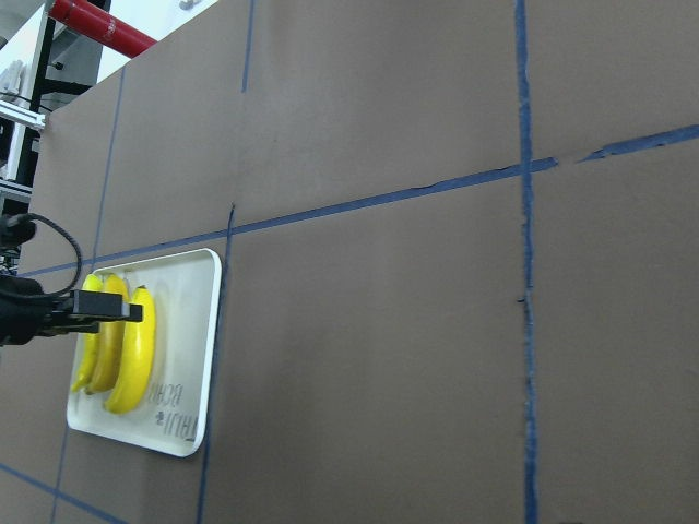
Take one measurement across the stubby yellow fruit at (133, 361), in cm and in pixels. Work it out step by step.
Physical size ~ 16.8 cm
Endpoints: (121, 412), (151, 296)
Size in pixels = sqrt((151 - 121)**2 + (412 - 296)**2) = 120 px
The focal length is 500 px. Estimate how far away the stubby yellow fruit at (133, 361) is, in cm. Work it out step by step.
Depth = focal length * physical size / size in pixels = 500 * 16.8 / 120 = 70.0 cm
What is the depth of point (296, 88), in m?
0.642
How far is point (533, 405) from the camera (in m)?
0.385
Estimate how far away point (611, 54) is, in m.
0.398
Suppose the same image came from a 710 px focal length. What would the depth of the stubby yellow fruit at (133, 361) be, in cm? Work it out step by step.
Depth = focal length * physical size / size in pixels = 710 * 16.8 / 120 = 99.4 cm
